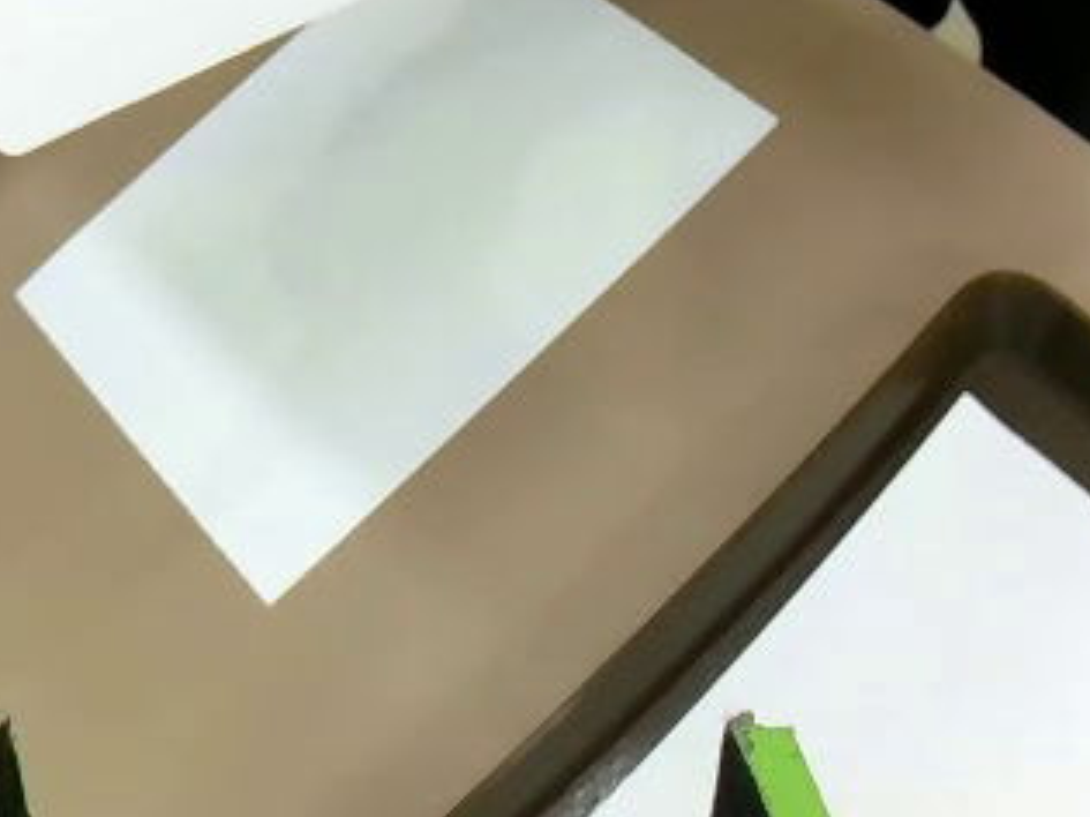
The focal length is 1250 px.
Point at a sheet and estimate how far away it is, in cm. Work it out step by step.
Position in the image: (333, 271)
Edges: (143, 449), (611, 7)
Size in pixels = sqrt((611 - 143)^2 + (449 - 7)^2) = 644 px
Real size: about 29.2 cm
Depth = focal length * real size / size in pixels = 1250 * 29.2 / 644 = 56.7 cm
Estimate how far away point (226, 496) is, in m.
0.51
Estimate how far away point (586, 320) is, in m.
0.50
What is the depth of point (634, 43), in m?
0.54
